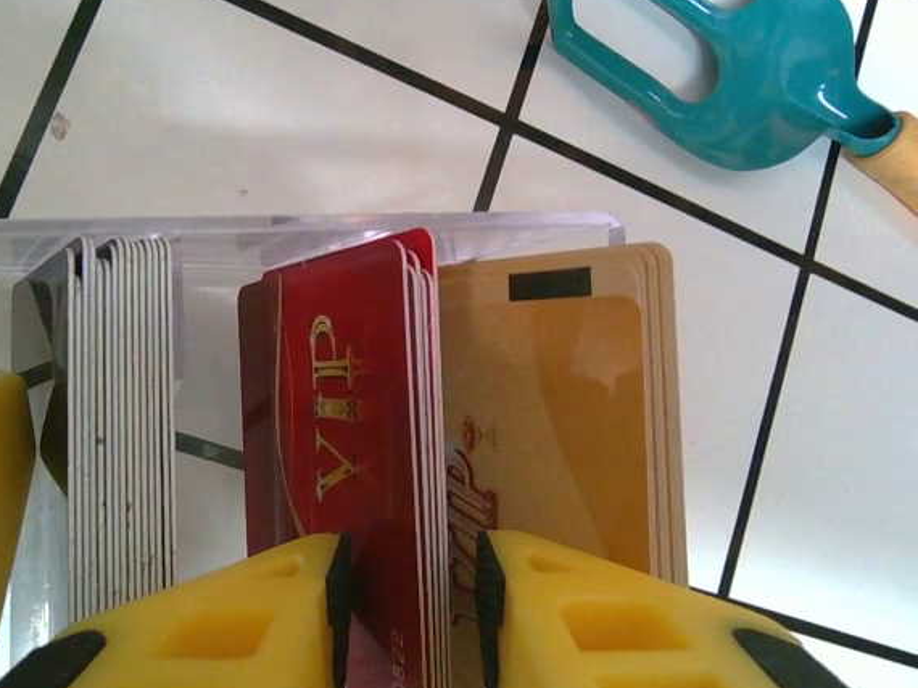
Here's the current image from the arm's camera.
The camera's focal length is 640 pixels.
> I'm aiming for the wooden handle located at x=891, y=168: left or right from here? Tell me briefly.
Relative to the gripper, the wooden handle located at x=891, y=168 is on the right.
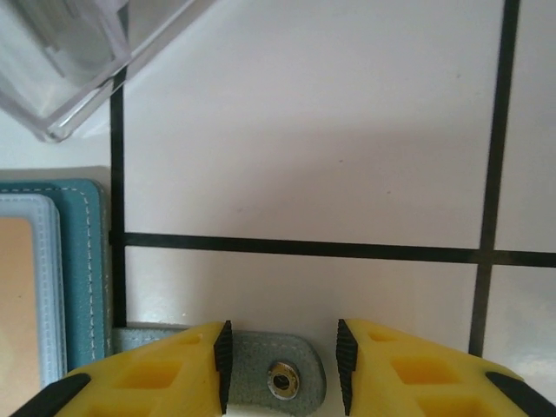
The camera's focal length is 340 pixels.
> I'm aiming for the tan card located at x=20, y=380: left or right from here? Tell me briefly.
Relative to the gripper, the tan card located at x=20, y=380 is on the left.
